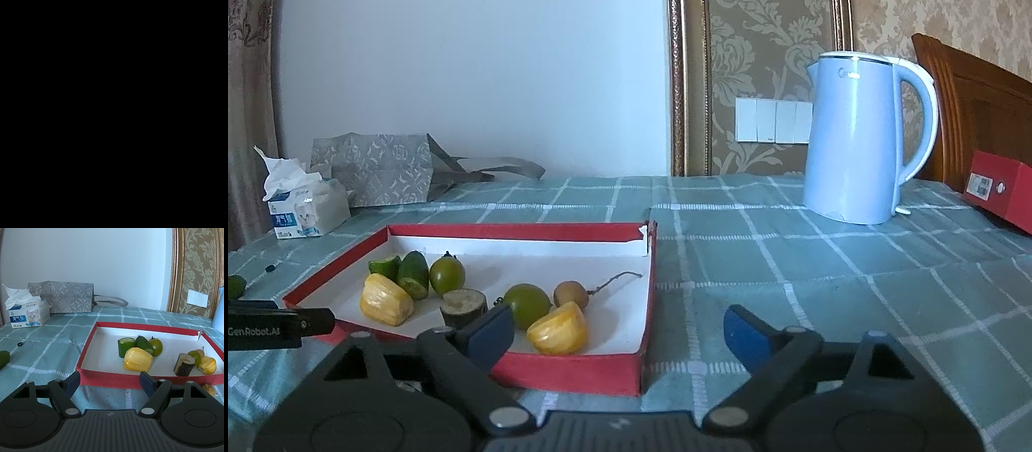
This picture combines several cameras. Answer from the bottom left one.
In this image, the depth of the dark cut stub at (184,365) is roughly 195 mm.
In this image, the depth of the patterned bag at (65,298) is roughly 471 mm.
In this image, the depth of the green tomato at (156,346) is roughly 249 mm.
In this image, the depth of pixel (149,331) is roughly 336 mm.
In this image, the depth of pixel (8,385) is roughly 159 mm.
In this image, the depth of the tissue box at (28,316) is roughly 351 mm.
